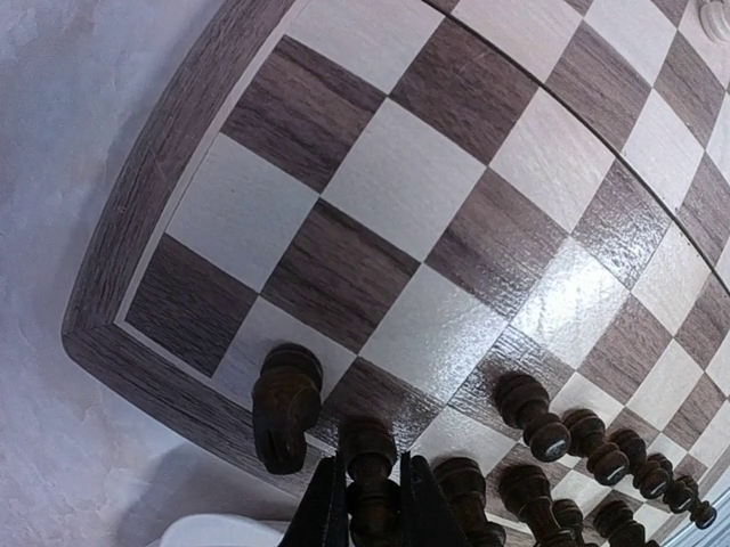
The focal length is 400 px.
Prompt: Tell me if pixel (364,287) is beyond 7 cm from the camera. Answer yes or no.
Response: yes

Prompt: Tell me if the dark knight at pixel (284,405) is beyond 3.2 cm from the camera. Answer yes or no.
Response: yes

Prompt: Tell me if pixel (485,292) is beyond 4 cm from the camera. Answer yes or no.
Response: yes

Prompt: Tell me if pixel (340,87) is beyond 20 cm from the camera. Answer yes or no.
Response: no

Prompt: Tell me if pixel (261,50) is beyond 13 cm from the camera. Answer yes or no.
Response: no

